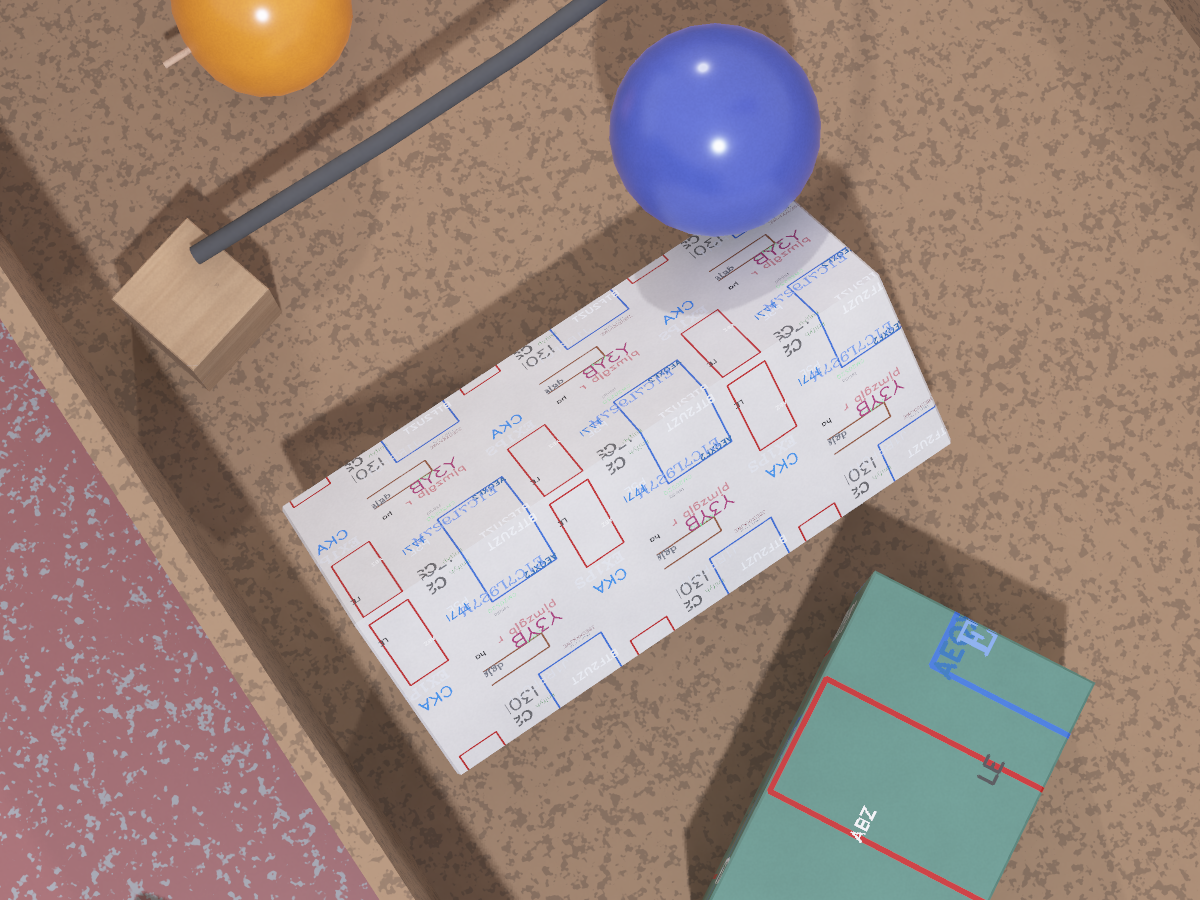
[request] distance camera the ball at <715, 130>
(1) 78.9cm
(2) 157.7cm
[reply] 1
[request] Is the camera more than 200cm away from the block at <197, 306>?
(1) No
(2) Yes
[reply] 1
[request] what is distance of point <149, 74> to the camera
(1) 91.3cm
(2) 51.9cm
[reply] 1
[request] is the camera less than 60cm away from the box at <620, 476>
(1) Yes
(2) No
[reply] 2
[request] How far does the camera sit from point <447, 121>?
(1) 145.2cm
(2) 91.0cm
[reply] 2
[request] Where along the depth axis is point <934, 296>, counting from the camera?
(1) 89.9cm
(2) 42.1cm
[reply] 1
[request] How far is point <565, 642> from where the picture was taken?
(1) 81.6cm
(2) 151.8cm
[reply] 1
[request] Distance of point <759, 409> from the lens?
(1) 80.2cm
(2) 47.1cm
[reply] 1
